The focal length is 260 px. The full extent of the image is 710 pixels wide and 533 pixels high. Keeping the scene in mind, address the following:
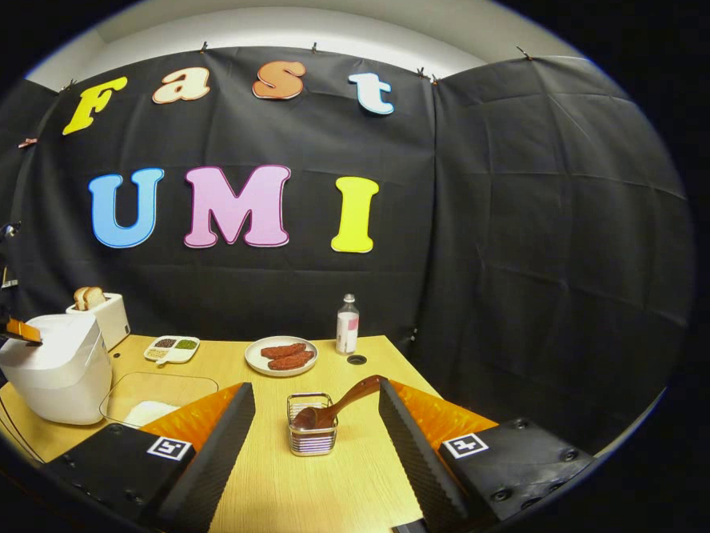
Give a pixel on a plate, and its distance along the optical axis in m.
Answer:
(282, 355), 0.656 m

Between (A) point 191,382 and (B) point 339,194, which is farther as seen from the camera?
(B) point 339,194

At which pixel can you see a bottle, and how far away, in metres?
(347, 324), 0.698 metres

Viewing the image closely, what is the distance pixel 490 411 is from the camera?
747mm

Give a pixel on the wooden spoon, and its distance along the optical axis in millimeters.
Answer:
(337, 404), 322 millimeters

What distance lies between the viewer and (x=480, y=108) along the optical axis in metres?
0.847

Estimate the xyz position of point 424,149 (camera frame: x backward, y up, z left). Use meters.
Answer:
(-1.029, 0.599, -0.336)

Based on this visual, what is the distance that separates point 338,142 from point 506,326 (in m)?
0.975

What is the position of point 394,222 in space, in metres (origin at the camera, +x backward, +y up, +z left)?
(-0.997, 0.198, -0.160)

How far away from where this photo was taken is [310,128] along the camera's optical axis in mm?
815

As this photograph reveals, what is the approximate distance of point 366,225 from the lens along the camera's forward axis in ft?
3.118

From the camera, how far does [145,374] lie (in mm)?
444

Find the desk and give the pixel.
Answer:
[316,498]

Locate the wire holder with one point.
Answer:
(312, 435)

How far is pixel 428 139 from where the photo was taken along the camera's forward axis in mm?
1036

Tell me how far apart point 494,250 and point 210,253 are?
100.7 centimetres

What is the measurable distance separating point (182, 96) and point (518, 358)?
1623 mm

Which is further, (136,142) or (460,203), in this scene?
(460,203)

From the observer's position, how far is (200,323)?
2.518ft

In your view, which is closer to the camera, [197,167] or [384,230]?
[197,167]

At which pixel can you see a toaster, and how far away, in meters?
(113, 317), 0.523 meters

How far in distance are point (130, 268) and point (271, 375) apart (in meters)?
0.645

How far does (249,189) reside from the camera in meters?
0.766
